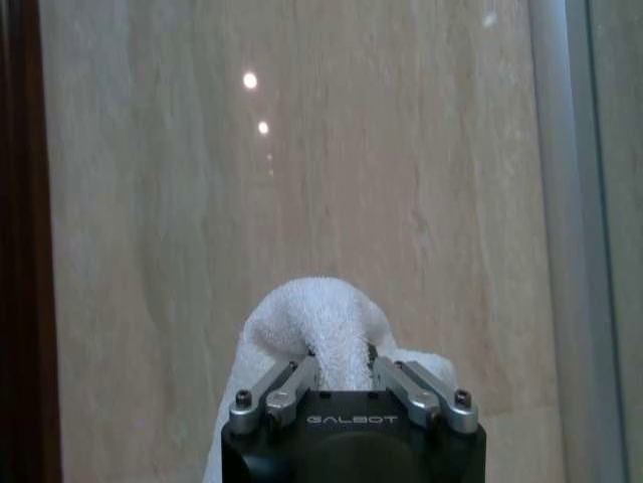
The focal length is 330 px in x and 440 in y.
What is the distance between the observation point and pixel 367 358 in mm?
203

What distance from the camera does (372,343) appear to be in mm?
219

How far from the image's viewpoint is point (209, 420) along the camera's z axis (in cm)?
32.6

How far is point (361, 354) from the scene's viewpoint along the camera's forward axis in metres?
0.201

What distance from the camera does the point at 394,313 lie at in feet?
1.124

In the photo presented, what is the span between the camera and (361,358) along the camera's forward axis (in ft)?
0.654

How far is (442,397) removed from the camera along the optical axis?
0.138 meters

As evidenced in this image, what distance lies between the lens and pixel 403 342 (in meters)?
0.344

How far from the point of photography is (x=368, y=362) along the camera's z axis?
0.665ft
